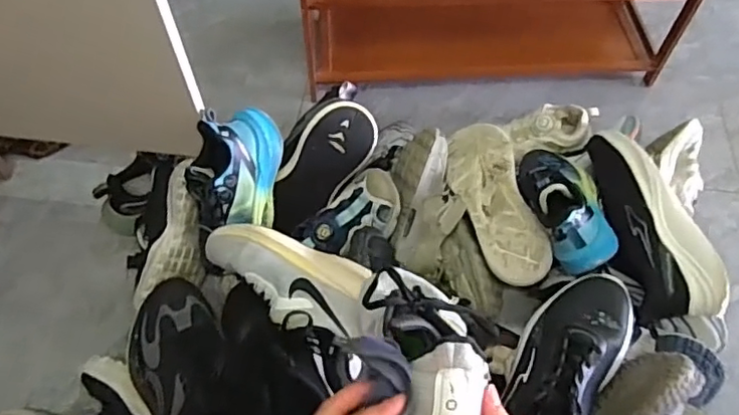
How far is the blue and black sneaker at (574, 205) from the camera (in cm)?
86.7
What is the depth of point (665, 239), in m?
0.79
